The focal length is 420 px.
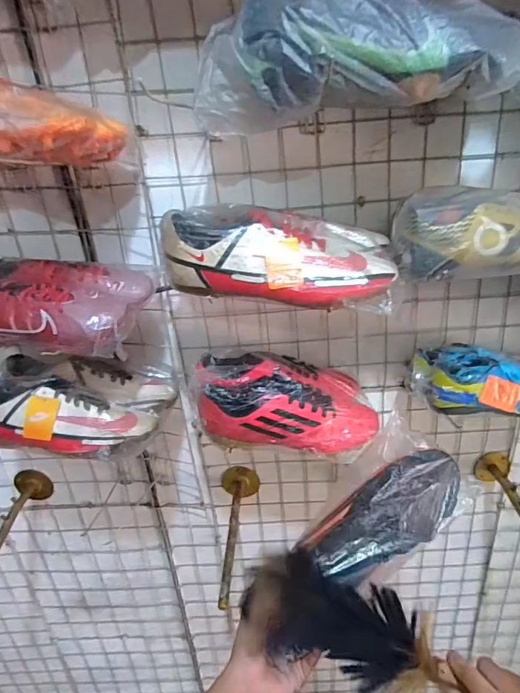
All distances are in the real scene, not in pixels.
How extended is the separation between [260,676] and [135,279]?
0.493 metres

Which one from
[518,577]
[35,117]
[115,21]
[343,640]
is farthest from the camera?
[518,577]

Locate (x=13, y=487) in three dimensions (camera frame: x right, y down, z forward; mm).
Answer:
(-484, 286, 871)

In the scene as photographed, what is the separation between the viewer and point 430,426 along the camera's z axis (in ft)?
2.470

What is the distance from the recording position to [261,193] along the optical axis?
2.064ft

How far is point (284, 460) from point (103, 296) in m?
0.452

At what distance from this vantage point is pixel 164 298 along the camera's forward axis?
0.707m

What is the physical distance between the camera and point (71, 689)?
3.668 feet

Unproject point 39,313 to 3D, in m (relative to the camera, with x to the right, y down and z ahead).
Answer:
(-0.261, -0.036, 0.540)

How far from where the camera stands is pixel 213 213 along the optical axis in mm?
560

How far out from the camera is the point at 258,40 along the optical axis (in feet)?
1.443

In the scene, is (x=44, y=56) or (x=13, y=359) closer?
(x=44, y=56)

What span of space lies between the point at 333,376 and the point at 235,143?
14.07 inches

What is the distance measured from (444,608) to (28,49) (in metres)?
1.296

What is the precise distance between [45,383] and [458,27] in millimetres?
624

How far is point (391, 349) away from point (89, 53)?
1.918ft

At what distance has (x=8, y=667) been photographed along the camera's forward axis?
111.6cm

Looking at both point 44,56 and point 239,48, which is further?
point 44,56

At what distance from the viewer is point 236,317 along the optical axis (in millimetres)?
704

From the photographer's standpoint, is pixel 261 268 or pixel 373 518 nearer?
pixel 373 518

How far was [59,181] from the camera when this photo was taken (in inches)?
25.48

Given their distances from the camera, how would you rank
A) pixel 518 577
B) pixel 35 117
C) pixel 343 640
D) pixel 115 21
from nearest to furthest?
1. pixel 343 640
2. pixel 35 117
3. pixel 115 21
4. pixel 518 577

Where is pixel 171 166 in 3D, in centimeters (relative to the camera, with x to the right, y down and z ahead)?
(-12.0, -25.1, 63.3)
